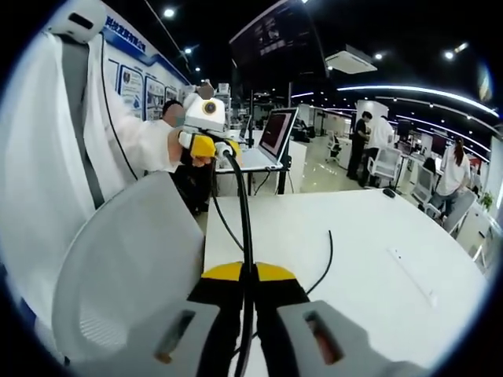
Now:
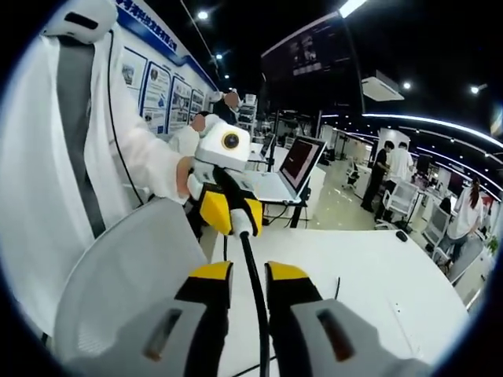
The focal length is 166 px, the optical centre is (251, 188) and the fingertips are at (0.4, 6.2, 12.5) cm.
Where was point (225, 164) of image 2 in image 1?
[207, 126]
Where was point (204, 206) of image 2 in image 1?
[194, 149]
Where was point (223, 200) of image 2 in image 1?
[208, 141]
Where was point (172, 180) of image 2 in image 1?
[164, 151]
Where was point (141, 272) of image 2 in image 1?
[142, 244]
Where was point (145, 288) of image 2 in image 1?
[147, 266]
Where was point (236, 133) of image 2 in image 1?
[213, 101]
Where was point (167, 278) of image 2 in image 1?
[169, 256]
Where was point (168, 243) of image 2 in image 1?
[165, 215]
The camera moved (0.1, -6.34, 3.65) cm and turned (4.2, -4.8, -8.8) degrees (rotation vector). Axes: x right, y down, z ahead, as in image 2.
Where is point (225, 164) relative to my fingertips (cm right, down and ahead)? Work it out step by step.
Same point in image 1: (207, 126)
Lens distortion: too large to triangulate
Depth by eye ≈ 24.9 cm
Right of the camera = (x - centre x) * depth / focal length = (225 - 251) * 24.9 / 166 = -3.9 cm
Down from the camera = (y - centre y) * depth / focal length = (164 - 188) * 24.9 / 166 = -3.6 cm
Offset = (right, down, depth) - fingertips = (-3.9, -3.6, 24.9) - (0.4, 6.2, 12.5) = (-4.3, -9.8, 12.4) cm
Between the fingers? no
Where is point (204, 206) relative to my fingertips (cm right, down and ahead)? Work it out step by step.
Same point in image 1: (194, 149)
Lens distortion: too large to triangulate
Depth by eye ≈ 16.8 cm
Right of the camera ≈ -4.9 cm
Down from the camera ≈ 1.9 cm
Offset = (right, down, depth) - fingertips = (-4.9, 1.9, 16.8) - (0.4, 6.2, 12.5) = (-5.3, -4.3, 4.3) cm
Between the fingers? no
